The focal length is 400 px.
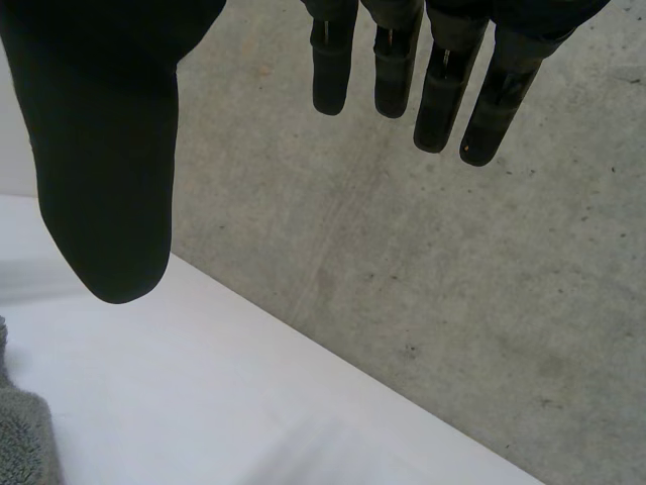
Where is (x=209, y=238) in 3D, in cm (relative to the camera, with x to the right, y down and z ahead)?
(-21.9, 0.0, 79.2)

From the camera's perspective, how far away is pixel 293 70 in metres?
0.729

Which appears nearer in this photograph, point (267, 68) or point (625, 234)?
point (625, 234)

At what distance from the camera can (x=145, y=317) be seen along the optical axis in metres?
0.560

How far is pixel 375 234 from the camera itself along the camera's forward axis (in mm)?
671

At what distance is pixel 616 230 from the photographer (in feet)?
1.793

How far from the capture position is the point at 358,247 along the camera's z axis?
681 millimetres

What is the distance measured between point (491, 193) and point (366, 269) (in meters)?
0.229

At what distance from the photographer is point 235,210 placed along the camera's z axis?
0.771 m

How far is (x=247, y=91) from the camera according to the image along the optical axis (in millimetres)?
764

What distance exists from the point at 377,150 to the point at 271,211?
22.4 centimetres

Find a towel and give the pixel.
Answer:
(25, 440)

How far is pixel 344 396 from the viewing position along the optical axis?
575mm

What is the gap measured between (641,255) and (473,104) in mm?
314

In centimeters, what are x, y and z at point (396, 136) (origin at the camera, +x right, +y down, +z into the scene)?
(12.7, -16.9, 65.9)

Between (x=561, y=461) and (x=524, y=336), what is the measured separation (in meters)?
0.182

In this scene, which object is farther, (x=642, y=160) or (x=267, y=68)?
(x=267, y=68)
